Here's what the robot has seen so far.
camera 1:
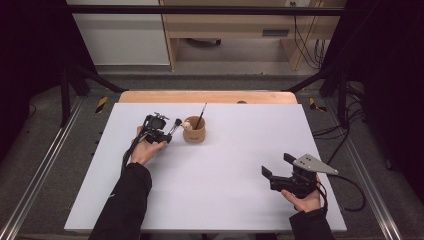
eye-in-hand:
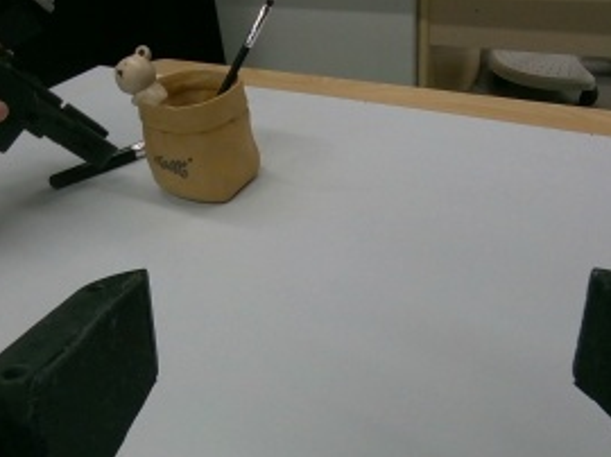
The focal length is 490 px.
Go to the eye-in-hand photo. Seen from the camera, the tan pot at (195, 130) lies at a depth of 32.8 cm.
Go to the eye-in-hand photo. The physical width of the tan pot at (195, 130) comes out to 7.7 cm.
